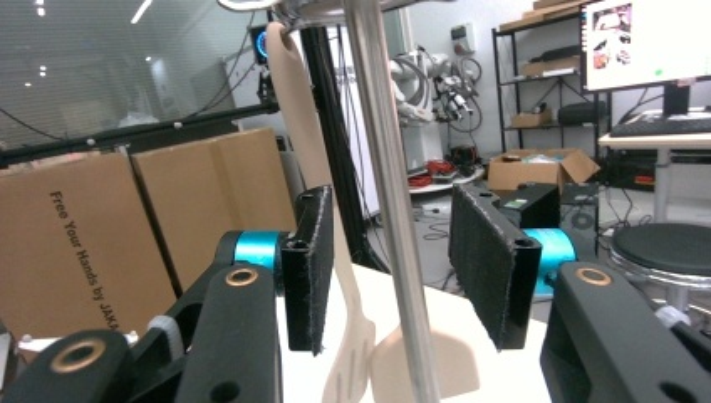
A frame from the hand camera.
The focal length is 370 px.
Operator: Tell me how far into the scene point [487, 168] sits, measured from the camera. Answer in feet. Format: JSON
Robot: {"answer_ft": 10.2}
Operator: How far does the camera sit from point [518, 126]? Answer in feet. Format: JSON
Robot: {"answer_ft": 9.8}
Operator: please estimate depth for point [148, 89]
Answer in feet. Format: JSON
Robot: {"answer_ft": 7.4}
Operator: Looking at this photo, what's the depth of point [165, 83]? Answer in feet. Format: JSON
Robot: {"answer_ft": 7.6}
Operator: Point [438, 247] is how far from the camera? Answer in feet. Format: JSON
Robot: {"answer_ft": 7.2}
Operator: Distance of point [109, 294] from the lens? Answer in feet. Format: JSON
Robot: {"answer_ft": 5.7}
